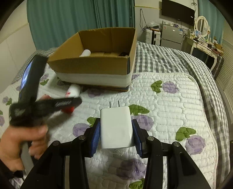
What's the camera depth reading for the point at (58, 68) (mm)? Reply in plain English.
In this image, the depth of the point at (58, 68) is roughly 180 millimetres.

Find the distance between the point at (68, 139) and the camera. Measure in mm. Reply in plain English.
The z-distance from the camera to the point at (68, 139) is 150 millimetres.

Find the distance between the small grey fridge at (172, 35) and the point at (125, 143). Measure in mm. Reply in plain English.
The actual distance between the small grey fridge at (172, 35) and the point at (125, 143) is close to 1790 millimetres.

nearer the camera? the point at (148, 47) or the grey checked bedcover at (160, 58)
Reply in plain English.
Looking at the point at (148, 47) and the grey checked bedcover at (160, 58), what sits nearer the lens is the grey checked bedcover at (160, 58).

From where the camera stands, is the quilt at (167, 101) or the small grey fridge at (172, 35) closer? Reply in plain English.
Between the quilt at (167, 101) and the small grey fridge at (172, 35), the lens is nearest to the quilt.

